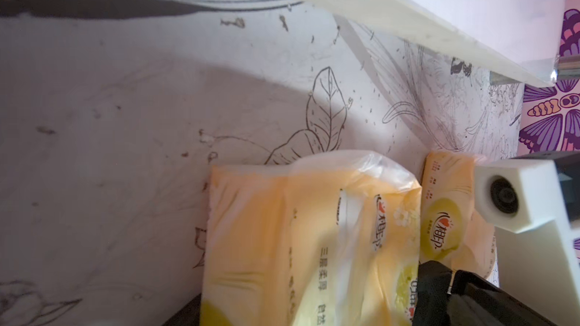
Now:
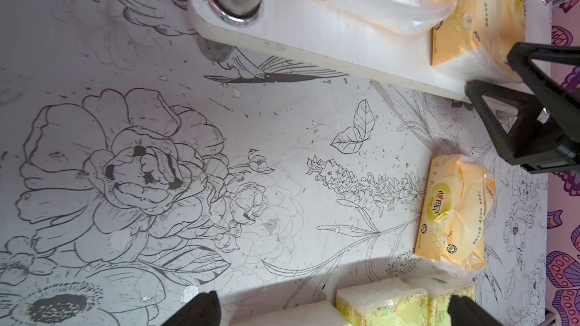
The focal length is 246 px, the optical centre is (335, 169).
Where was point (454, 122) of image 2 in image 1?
[452, 93]
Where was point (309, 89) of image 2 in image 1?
[172, 37]
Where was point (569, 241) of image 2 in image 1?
hidden
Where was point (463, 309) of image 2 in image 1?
on the gripper
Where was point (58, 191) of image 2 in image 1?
out of view
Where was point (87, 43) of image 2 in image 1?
out of view
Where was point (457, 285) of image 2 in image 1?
out of view
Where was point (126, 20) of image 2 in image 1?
out of view
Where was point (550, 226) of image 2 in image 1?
hidden
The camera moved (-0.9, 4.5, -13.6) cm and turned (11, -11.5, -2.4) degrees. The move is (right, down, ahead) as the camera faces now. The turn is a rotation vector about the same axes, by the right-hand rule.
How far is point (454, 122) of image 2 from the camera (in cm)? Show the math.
In image 1: (452, 93)
Lens distortion: small
Without the rotation = (452, 93) rotated by (-11, 11.5, 2.4) degrees = (516, 143)
Shift in x = 516 - 454 = 62 px
Pixels from centre = 516 - 335 = 181 px
Depth = (focal length * move right - pixels from centre * move ahead) / shift = (246 * (-0.9) - 181 * (-13.6)) / 62 = (-221.4 - (-2461.6)) / 62 = 2240.2 / 62 = 36.1 cm
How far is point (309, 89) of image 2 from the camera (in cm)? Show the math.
In image 1: (172, 37)
Lens distortion: small, but non-square pixels can throw off triangulation
Estimated depth: about 22.9 cm
